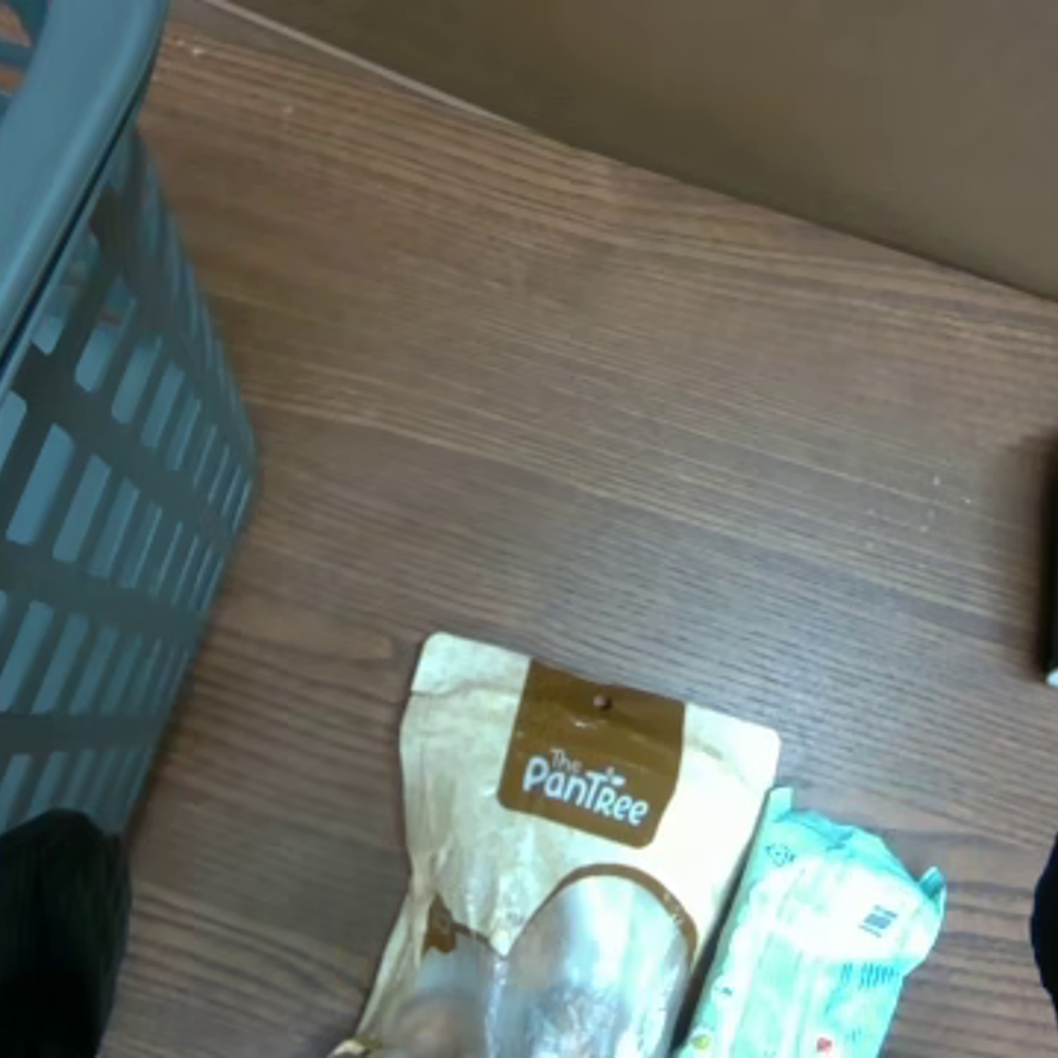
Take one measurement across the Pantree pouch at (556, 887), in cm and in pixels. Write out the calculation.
Actual size ≈ 12.2 cm
Opposite edges: (409, 848), (710, 929)
Size in the image = √((710 - 409)² + (929 - 848)²) = 312 px
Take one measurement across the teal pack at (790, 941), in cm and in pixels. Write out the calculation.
Actual size ≈ 7.5 cm
Opposite edges: (729, 920), (904, 982)
Size in the image = √((904 - 729)² + (982 - 920)²) = 186 px
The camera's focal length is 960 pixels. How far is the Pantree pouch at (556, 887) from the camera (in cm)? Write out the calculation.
Depth = focal length × actual size / size in the image = 960 × 12.2 / 312 = 37.5 cm
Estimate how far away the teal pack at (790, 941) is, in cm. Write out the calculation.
Depth = focal length × actual size / size in the image = 960 × 7.5 / 186 = 38.7 cm
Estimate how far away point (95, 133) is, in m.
0.160
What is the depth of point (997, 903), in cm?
39.9
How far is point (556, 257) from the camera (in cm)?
45.1
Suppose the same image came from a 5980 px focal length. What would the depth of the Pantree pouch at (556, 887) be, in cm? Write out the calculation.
Depth = focal length × actual size / size in the image = 5980 × 12.2 / 312 = 233.8 cm
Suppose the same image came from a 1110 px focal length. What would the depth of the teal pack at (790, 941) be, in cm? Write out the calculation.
Depth = focal length × actual size / size in the image = 1110 × 7.5 / 186 = 44.8 cm
